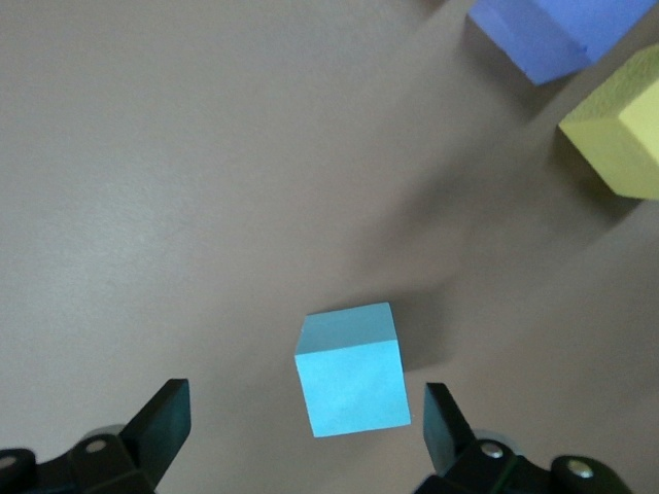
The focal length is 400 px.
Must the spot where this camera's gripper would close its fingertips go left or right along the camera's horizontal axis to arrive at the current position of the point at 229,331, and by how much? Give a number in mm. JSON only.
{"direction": "left", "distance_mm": 67}

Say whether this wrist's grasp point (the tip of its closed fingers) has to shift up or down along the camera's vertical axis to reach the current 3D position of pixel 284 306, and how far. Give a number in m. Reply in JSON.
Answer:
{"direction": "up", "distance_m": 0.023}

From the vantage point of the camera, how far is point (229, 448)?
32.3 cm

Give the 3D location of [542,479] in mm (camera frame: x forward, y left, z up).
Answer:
(99, -53, -57)

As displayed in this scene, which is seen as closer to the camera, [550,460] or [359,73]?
[359,73]

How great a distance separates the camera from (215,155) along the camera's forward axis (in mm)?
264

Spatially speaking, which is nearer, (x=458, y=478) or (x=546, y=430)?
(x=458, y=478)

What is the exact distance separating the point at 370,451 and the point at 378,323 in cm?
13.1

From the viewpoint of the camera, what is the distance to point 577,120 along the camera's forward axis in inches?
9.20

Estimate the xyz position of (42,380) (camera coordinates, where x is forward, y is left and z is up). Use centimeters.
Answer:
(31.2, 22.9, -10.2)

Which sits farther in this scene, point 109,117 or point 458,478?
point 109,117

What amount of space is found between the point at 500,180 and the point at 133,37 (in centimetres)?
25.1

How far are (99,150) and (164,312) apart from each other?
0.120 metres

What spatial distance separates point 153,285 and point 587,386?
0.330m

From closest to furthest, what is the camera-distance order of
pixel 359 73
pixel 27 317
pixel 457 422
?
pixel 457 422
pixel 359 73
pixel 27 317

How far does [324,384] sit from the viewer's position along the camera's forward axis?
0.238 metres

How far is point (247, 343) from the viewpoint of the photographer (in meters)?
0.298

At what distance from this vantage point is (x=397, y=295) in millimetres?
284

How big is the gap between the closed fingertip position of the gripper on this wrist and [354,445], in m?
0.181

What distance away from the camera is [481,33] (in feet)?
0.790

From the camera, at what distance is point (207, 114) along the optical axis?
258 mm

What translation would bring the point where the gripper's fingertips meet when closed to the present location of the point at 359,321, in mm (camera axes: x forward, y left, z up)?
(99, -28, 16)

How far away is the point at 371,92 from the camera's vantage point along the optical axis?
0.251m

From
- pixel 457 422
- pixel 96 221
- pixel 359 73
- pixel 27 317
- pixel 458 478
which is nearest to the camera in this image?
pixel 458 478

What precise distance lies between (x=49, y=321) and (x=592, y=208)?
0.397 metres

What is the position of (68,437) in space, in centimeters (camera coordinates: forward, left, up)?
(32.6, 21.8, -15.4)
